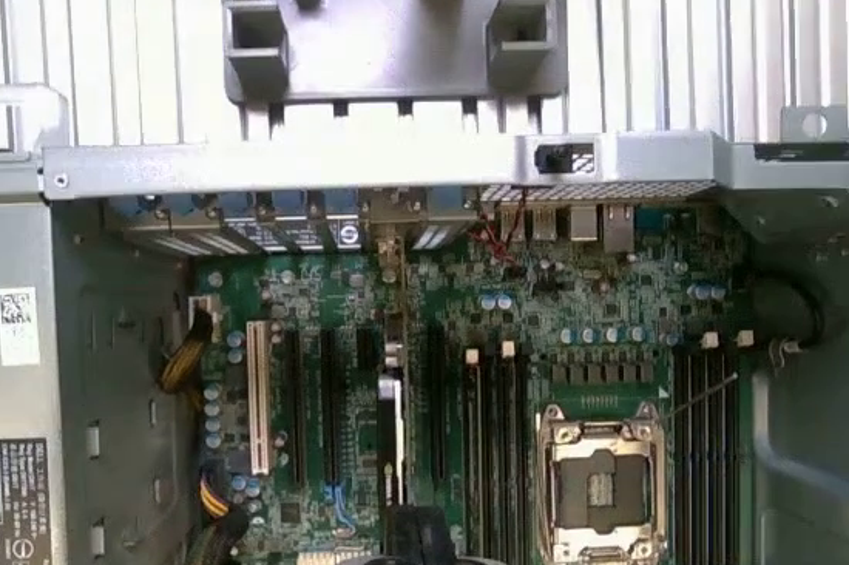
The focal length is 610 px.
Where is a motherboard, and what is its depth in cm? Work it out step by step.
Location: (533, 377)
Edges: (203, 424), (749, 415)
Size in the image = √((749 - 203)² + (424 - 415)²) = 546 px
Real size ≈ 31.7 cm
Depth = focal length · real size / size in the image = 610 · 31.7 / 546 = 35.4 cm
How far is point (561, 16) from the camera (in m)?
0.36
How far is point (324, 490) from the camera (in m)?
0.35
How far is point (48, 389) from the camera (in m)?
0.21
